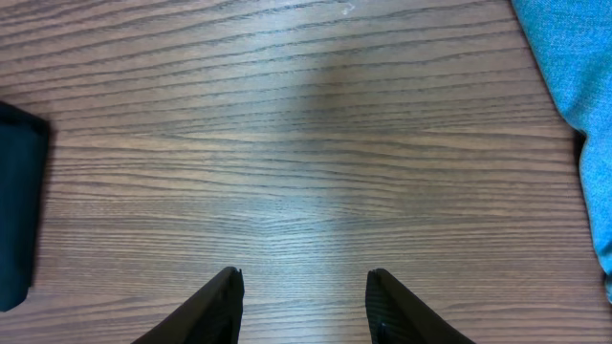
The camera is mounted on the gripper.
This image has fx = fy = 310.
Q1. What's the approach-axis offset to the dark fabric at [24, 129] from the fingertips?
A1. 0.14 m

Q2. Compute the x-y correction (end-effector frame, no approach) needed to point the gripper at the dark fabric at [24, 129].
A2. left 0.20 m; up 0.01 m

